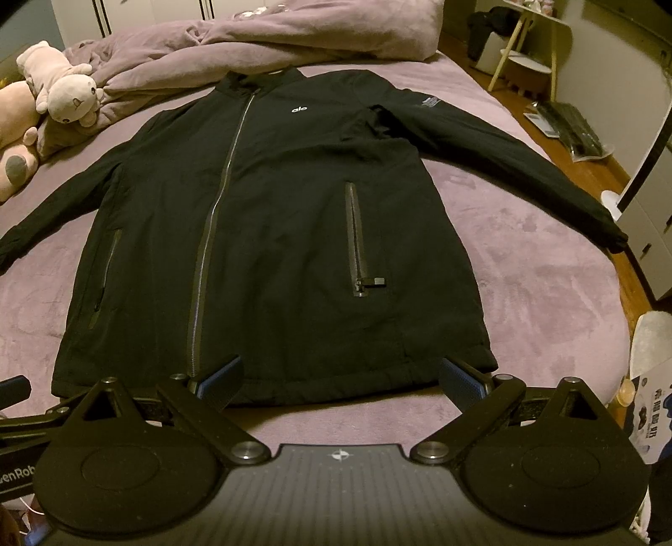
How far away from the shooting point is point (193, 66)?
62.3 cm

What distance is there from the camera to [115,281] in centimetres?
32.7

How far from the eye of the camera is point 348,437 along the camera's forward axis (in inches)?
9.93

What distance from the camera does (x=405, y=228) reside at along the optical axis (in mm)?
354

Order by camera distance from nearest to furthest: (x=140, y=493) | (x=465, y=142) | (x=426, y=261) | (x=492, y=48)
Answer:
(x=140, y=493)
(x=426, y=261)
(x=465, y=142)
(x=492, y=48)

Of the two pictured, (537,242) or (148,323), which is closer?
(148,323)

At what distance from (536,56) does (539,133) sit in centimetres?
74.8

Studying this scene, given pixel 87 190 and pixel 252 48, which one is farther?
pixel 252 48

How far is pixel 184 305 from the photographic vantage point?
0.957 feet

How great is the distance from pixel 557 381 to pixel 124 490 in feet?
1.200

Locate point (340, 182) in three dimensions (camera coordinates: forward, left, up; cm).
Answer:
(39.5, -0.1, 13.0)

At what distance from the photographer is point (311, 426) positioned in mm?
258

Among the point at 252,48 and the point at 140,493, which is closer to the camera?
the point at 140,493

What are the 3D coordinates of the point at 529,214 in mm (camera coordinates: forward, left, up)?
(379, -271, 97)

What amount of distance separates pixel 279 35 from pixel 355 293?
2.404 feet

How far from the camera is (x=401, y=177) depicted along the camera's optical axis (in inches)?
15.80

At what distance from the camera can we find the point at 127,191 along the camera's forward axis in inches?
16.57

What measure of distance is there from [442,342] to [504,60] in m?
2.098

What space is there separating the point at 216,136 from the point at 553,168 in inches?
23.53

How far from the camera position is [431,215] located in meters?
0.363

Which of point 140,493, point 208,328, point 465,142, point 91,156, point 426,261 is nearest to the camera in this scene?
point 140,493

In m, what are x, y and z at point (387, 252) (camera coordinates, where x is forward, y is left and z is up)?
(0.338, -0.053, 0.033)

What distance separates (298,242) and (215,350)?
0.479 ft
